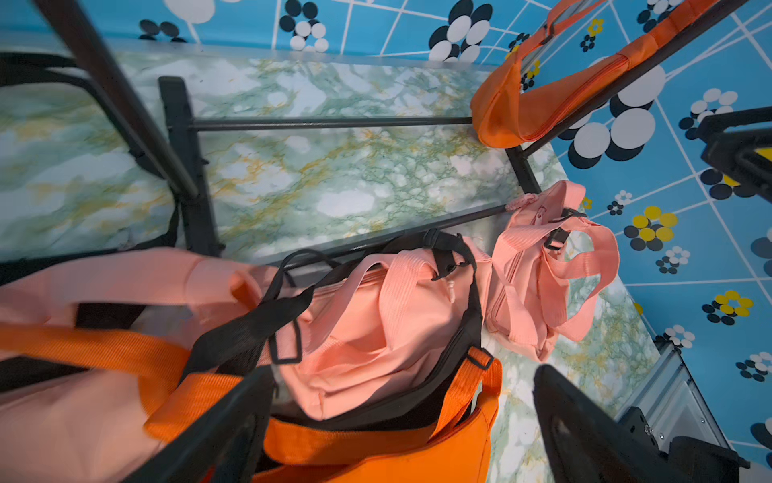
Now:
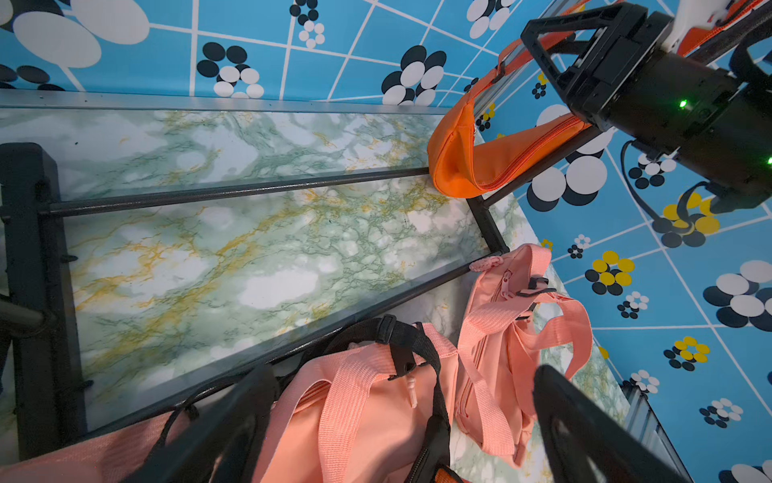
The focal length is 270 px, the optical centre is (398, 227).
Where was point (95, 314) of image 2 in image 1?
[223, 202]
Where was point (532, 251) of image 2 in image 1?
[566, 186]
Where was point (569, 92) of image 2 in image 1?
moved
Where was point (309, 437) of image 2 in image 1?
[371, 305]
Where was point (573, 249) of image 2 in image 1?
[613, 205]
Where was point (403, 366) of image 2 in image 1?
[444, 267]
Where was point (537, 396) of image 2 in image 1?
on the gripper
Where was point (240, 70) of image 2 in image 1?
[311, 25]
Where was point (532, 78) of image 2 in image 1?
[581, 30]
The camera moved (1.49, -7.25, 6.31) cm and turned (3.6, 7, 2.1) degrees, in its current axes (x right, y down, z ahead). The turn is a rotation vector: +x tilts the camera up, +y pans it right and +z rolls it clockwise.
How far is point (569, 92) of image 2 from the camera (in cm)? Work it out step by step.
Match in image 1: it moved, so can't triangulate
Depth ~ 21.8 cm
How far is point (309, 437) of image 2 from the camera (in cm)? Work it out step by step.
Match in image 1: (371, 305)
Lens distortion: small, but non-square pixels can throw off triangulation
Depth ~ 24.0 cm
